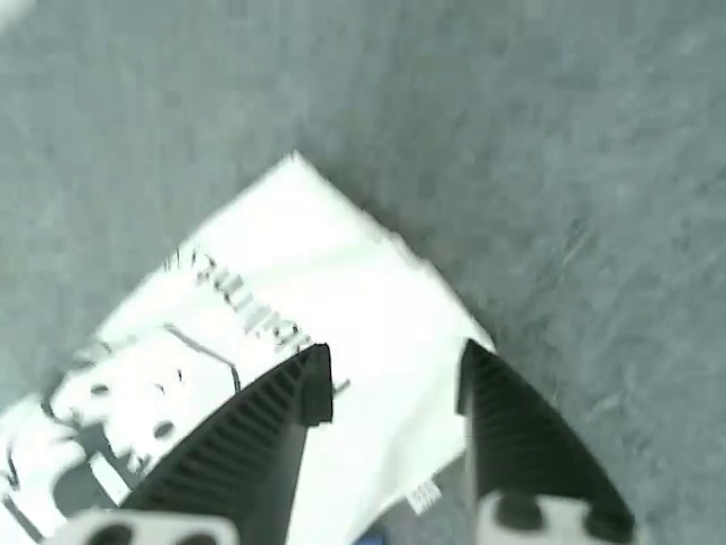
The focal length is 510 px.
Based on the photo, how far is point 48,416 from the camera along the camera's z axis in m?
0.280

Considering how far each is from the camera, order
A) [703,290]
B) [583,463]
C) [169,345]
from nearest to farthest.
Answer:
[583,463] → [703,290] → [169,345]

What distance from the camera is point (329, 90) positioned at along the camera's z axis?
0.266m

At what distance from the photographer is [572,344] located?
241 mm

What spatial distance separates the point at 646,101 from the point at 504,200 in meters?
0.079

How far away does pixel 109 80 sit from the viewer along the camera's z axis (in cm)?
28.7

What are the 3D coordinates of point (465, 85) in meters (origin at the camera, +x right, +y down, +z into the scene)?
(0.052, -0.093, 0.255)

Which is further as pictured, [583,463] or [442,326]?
[442,326]

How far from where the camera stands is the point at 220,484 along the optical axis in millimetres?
85

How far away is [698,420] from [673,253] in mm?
76

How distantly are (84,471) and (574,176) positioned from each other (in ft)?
0.961

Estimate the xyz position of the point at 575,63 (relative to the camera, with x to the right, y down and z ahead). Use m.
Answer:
(0.103, -0.101, 0.247)

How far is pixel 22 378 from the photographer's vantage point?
0.283 metres

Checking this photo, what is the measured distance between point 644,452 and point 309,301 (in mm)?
172

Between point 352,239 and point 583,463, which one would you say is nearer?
point 583,463

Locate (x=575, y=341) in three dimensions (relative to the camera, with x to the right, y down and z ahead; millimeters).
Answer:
(101, 32, 240)

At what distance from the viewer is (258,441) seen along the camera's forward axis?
96mm

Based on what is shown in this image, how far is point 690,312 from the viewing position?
23.3cm

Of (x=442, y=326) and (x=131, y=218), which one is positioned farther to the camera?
(x=131, y=218)

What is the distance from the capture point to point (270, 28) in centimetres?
27.3

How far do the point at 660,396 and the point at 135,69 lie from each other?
0.315m

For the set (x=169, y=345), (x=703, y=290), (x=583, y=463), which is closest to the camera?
(x=583, y=463)

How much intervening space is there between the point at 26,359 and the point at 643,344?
31.8cm
